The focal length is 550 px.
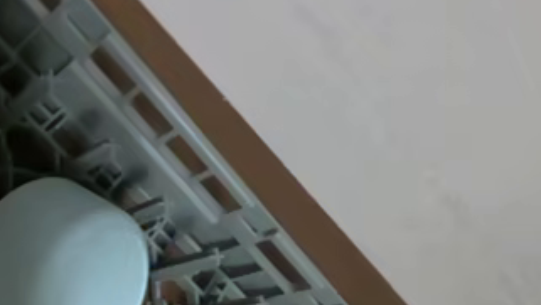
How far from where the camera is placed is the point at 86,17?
1.226 ft

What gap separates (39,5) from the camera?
0.382m

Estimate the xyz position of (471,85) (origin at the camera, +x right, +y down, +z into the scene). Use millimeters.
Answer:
(176, -59, 480)

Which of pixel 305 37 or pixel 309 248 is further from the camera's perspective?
pixel 309 248

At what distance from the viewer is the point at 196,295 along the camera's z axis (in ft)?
1.514

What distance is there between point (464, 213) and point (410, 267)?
11.9 centimetres

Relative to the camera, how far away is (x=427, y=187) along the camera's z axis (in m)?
0.572

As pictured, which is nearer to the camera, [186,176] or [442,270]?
[186,176]

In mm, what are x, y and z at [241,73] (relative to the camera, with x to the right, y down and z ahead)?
(-28, -78, 557)

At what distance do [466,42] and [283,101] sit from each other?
18.6 cm

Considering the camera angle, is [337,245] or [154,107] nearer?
[154,107]

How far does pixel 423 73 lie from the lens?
488mm

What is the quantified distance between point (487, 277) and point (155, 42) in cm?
45.4

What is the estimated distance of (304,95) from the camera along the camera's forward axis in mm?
550

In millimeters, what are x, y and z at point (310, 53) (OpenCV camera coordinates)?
(38, -91, 515)

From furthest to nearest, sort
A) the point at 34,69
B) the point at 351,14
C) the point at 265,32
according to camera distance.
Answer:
the point at 265,32, the point at 351,14, the point at 34,69

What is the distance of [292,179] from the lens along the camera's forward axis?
2.035ft

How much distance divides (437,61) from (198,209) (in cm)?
24.1

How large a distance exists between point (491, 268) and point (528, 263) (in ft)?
0.136

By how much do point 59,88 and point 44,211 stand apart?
13.4 cm

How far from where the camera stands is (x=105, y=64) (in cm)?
38.9

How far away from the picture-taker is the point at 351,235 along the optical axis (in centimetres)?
66.1

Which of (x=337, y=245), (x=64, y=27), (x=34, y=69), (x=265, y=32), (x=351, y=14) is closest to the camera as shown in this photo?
(x=64, y=27)
